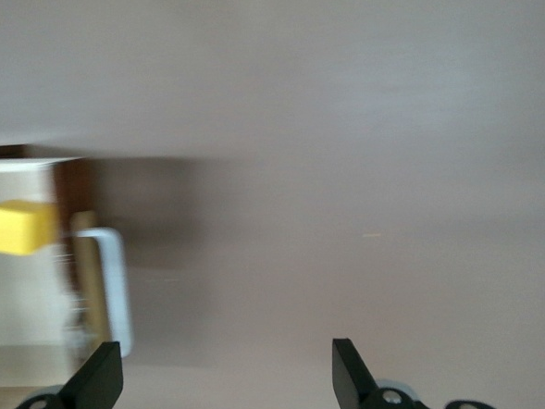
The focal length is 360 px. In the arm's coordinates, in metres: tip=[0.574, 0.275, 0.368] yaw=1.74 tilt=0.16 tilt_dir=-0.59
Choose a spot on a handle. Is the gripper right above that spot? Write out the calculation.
Handle: at (110, 241)
Spot straight below the gripper: (270, 197)
Gap right in the picture ≈ -0.213 m
Gap up in the picture ≈ -0.050 m
Picture right, in the arm's axes = (cos(yaw), sin(yaw)) = (cos(1.74), sin(1.74)) = (-0.168, 0.986)
Picture up, in the arm's axes = (-sin(yaw), cos(yaw)) = (-0.986, -0.168)
Move = gap right * picture right + gap up * picture up = -0.213 * (-0.168, 0.986) + (-0.050) * (-0.986, -0.168) = (0.085, -0.202) m
Target = tip + move = (0.574, 0.275) + (0.085, -0.202) = (0.659, 0.073) m
Length of the move = sqrt(0.085^2 + (-0.202)^2) = 0.219 m
Lined up (within 0.02 m)? 0.219 >= 0.02, so no
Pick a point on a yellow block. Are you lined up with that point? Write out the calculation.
Yellow block: at (13, 228)
Spot straight below the gripper: (270, 197)
Gap right in the picture ≈ -0.290 m
Gap up in the picture ≈ -0.010 m
Picture right, in the arm's axes = (cos(yaw), sin(yaw)) = (cos(1.74), sin(1.74)) = (-0.168, 0.986)
Picture up, in the arm's axes = (-sin(yaw), cos(yaw)) = (-0.986, -0.168)
Move = gap right * picture right + gap up * picture up = -0.290 * (-0.168, 0.986) + (-0.010) * (-0.986, -0.168) = (0.059, -0.284) m
Target = tip + move = (0.574, 0.275) + (0.059, -0.284) = (0.633, -0.009) m
Length of the move = sqrt(0.059^2 + (-0.284)^2) = 0.290 m
Lined up (within 0.02 m)? 0.290 >= 0.02, so no
